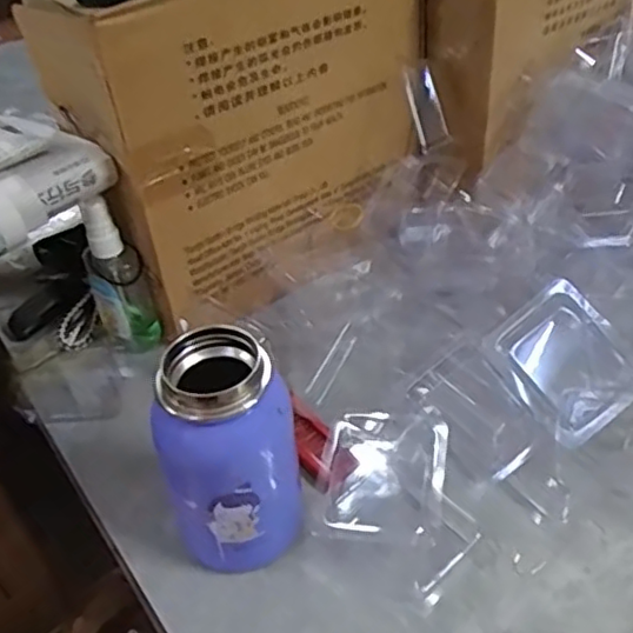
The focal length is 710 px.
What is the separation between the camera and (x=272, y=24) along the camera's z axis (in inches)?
19.40

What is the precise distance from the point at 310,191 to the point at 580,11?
0.30 m

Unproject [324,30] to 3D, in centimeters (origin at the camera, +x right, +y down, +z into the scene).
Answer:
(0.6, -21.7, 52.5)

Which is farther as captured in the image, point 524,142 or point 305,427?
point 524,142

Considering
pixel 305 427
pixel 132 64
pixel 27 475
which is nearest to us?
pixel 132 64

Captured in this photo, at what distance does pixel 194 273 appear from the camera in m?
0.56

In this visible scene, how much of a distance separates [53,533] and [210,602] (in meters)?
0.33

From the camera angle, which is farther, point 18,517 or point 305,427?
point 18,517

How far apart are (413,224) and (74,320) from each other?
0.30m

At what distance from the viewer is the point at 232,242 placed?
0.57 metres

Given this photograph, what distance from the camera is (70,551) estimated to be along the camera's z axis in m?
0.71

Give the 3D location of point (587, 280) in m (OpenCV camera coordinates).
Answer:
(0.220, -0.029, 0.564)

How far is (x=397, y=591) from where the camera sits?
41.7 centimetres

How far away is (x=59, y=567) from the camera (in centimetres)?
70.9

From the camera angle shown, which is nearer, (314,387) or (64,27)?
(64,27)

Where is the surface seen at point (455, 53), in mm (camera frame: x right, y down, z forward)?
(117, -221, 578)

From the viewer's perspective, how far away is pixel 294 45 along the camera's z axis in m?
0.51

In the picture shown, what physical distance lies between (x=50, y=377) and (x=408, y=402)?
29.0 centimetres

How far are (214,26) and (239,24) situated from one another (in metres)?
0.02

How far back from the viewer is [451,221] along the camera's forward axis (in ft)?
2.04

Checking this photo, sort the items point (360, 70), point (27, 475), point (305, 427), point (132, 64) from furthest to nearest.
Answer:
point (27, 475) > point (360, 70) > point (305, 427) > point (132, 64)

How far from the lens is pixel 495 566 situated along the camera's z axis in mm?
424

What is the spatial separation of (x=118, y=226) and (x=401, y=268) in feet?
0.80
